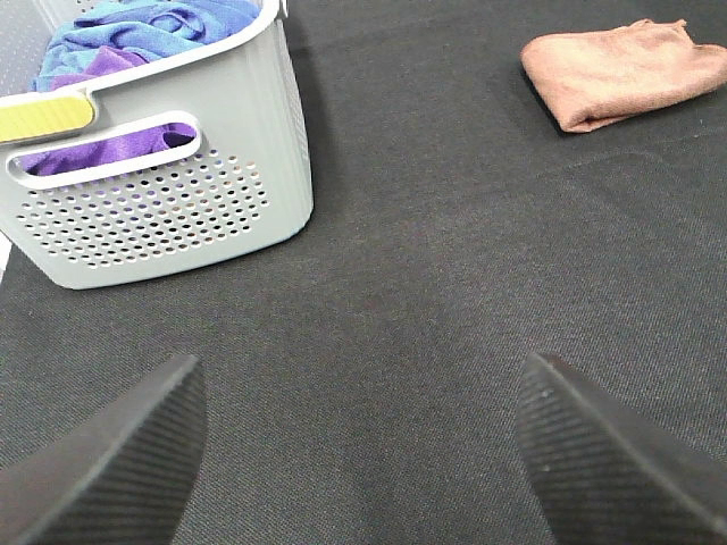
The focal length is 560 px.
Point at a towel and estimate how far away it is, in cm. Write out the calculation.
Location: (607, 76)
Edge pixels: (539, 92), (693, 42)
Size in the image = √((693 - 539)² + (92 - 42)²) = 162 px
Real size ≈ 16.3 cm
Depth = focal length × real size / size in the image = 560 × 16.3 / 162 = 56.3 cm
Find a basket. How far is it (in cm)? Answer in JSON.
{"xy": [218, 198], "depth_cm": 40.8}
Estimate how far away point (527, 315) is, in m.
0.404
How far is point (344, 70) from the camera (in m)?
0.630
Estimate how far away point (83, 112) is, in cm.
31.6
